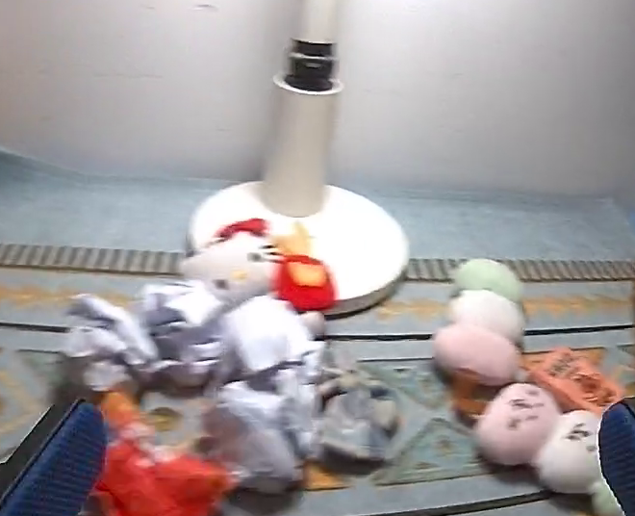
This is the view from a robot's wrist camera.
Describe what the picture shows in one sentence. Two blue-padded gripper fingers frame a patterned carpet with crumpled white paper, a crumpled red item, a Hello Kitty plush and pastel round plush toys near a white pole on a round base.
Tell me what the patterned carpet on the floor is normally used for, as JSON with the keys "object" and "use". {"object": "patterned carpet", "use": "covering and decorating a floor"}
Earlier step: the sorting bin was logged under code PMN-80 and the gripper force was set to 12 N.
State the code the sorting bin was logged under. The sorting bin was logged under code PMN-80.
From this vantage point, how far off is point (x=308, y=76)? Roughly 38.5 cm from the viewpoint.
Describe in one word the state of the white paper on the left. Crumpled
